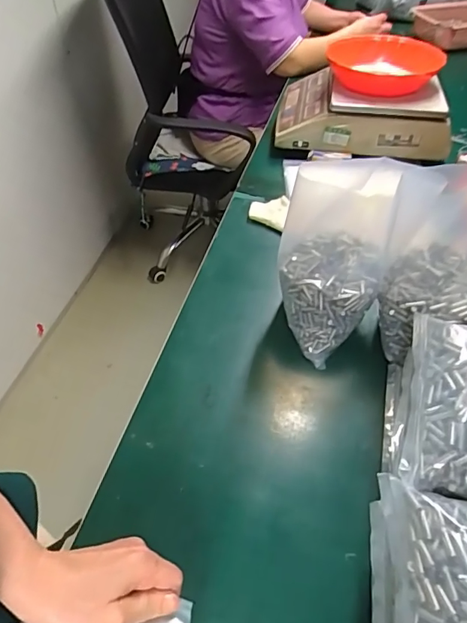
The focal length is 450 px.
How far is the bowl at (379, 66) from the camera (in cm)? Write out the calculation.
Edge pixels: (327, 59), (447, 59)
Real span ≈ 23.1 cm
Span in the image = 447 − 327 = 120 px
Depth = focal length × real span / span in the image = 450 × 23.1 / 120 = 86.6 cm
